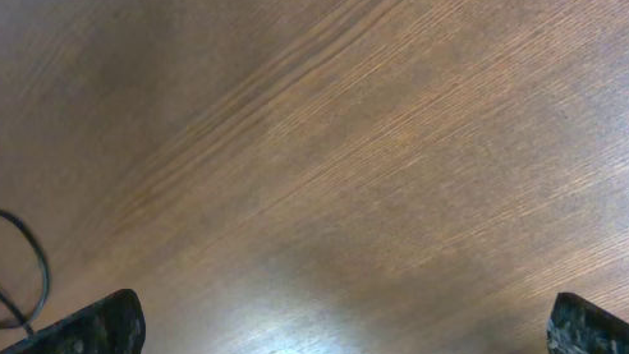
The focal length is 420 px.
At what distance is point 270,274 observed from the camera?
404mm

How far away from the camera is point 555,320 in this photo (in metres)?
0.09

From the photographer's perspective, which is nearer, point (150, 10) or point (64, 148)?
point (150, 10)

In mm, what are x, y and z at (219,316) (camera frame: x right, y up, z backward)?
(-98, -145, -444)

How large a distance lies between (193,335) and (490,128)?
1.230ft

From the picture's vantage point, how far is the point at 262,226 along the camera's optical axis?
0.39 meters

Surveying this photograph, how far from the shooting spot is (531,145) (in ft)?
0.93

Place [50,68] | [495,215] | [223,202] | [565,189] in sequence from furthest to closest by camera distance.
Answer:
[50,68] > [223,202] > [495,215] > [565,189]

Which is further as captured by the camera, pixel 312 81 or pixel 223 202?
pixel 223 202

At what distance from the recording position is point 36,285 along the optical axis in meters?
0.55

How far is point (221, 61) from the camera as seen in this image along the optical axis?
1.202ft

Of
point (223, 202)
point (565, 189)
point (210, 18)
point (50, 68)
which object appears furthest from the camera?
point (50, 68)

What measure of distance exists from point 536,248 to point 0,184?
0.59m

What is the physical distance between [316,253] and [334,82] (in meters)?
0.15

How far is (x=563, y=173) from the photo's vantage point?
28.0 centimetres

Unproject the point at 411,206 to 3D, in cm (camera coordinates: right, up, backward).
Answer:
(7.8, -2.4, -33.1)

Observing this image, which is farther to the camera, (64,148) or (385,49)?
(64,148)

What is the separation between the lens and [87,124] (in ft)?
1.47

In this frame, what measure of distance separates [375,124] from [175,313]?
12.22 inches

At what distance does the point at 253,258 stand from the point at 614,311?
0.995ft

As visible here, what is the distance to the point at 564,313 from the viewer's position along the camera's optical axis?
8.7 cm

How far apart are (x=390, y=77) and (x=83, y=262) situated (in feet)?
1.37

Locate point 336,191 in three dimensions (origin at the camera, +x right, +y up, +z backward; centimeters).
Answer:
(2.0, -1.2, -35.4)
